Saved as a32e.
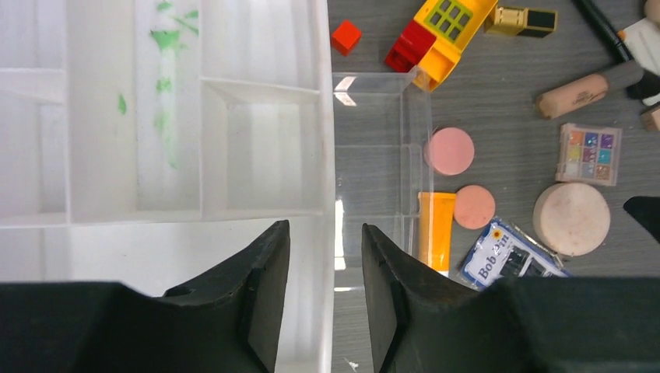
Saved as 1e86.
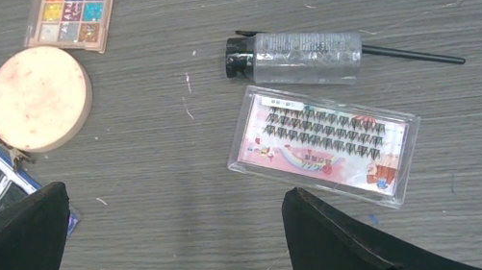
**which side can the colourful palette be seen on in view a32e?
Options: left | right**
right

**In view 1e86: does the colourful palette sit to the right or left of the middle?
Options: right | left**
left

